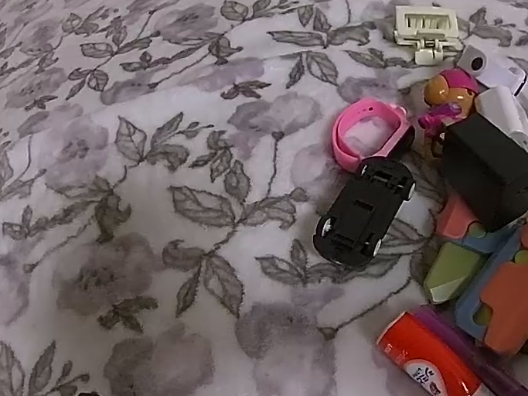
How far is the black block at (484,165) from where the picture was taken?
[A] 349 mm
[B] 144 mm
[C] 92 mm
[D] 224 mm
[D]

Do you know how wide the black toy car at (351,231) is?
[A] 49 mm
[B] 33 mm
[B]

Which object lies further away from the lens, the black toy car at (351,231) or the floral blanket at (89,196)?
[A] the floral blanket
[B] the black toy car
[A]

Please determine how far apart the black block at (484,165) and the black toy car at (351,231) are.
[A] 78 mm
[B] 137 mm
[A]

